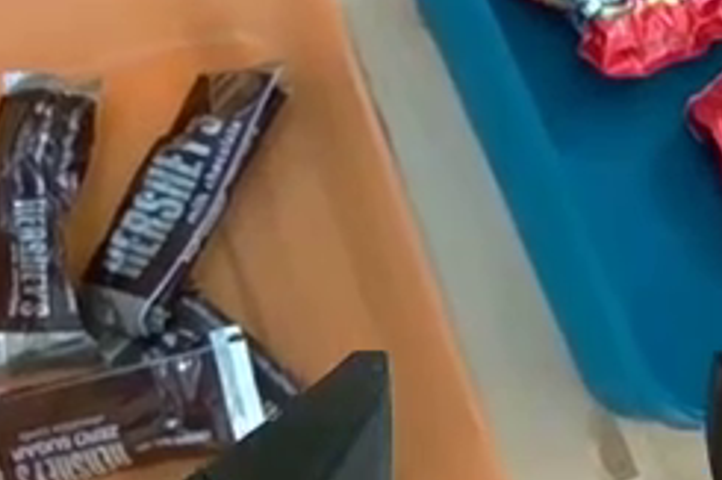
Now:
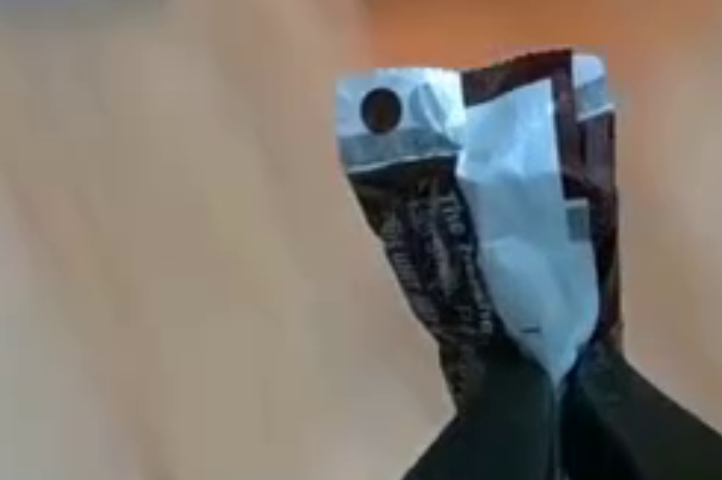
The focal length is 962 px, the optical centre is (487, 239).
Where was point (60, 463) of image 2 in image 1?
out of view
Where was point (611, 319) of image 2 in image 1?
on the gripper
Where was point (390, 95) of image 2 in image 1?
moved
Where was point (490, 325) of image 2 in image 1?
on the gripper
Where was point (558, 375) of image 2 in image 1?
on the gripper
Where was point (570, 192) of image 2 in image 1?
moved
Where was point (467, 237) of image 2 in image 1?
moved
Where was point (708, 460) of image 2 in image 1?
on the gripper
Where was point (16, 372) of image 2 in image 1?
out of view
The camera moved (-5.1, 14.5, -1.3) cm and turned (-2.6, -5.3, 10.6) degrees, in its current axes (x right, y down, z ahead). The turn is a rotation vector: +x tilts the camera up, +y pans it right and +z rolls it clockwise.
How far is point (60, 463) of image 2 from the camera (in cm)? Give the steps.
In image 1: out of view, so can't triangulate
Depth by eye ≈ 23.1 cm
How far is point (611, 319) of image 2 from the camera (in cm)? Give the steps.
In image 1: it moves with the camera, so can't triangulate
Depth by eye ≈ 10.7 cm
